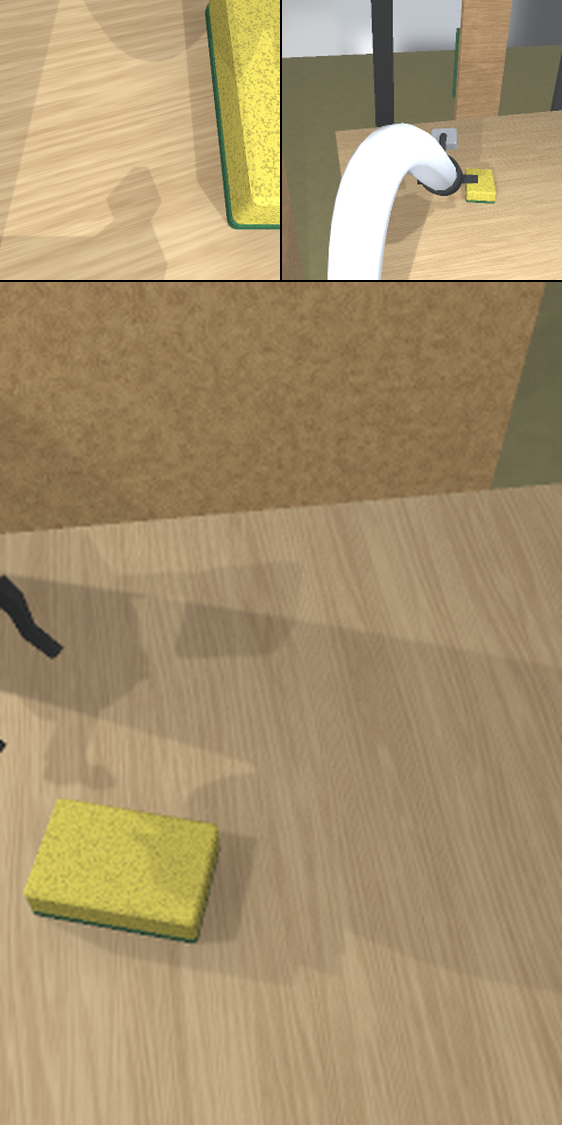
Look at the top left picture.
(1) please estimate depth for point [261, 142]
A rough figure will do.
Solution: Approx. 18 cm
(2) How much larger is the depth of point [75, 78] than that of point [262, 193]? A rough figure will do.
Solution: Approx. 5 cm
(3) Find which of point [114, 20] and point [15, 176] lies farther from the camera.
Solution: Point [114, 20]
